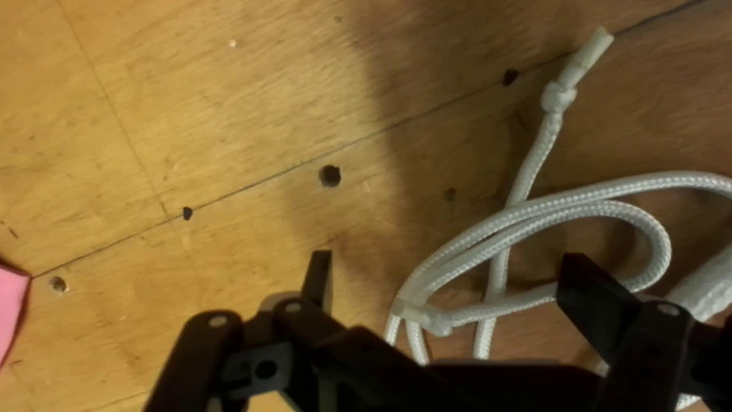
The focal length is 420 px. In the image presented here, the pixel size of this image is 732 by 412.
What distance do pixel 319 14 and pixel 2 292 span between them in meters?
0.217

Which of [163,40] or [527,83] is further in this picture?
[163,40]

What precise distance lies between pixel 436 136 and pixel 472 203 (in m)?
0.030

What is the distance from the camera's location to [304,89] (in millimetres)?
168

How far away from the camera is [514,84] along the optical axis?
0.152m

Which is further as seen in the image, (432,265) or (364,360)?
(432,265)

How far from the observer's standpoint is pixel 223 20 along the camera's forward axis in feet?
0.551

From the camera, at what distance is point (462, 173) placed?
0.164 m

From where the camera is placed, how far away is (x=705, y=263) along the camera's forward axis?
0.154 metres

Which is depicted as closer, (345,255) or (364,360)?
(364,360)

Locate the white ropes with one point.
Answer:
(500, 221)

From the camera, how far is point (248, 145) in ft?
0.587

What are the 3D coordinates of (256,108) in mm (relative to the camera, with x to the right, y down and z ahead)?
(-45, -40, 174)

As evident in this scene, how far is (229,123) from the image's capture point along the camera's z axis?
17.8 cm

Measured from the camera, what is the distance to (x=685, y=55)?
14.0cm

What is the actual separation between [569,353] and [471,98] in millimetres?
111

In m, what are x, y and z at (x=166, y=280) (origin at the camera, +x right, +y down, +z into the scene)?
(-0.097, 0.036, 0.205)

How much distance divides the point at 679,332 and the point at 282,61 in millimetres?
155
